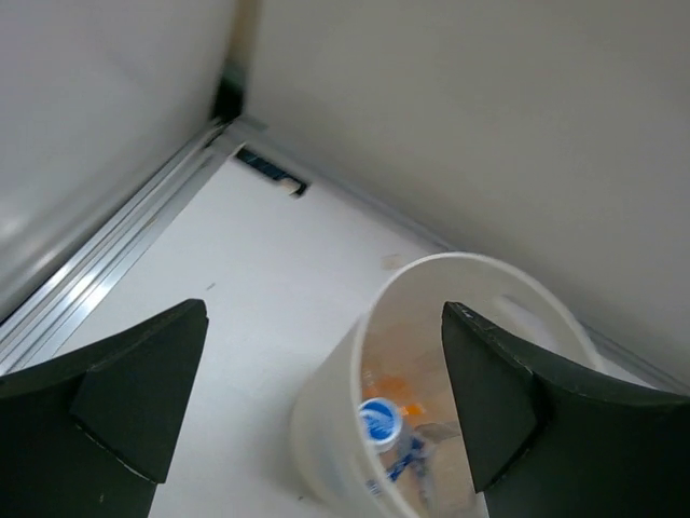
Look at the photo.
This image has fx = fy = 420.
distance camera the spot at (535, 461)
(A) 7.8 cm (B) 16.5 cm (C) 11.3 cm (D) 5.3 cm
A
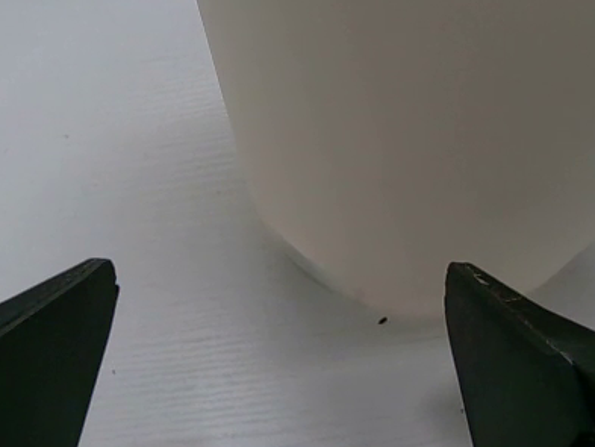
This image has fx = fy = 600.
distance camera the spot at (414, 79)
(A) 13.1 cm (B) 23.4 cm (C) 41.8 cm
A
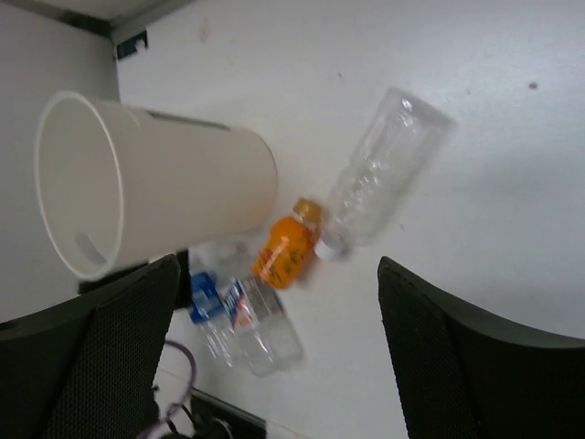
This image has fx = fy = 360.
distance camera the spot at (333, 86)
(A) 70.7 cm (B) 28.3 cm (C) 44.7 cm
C
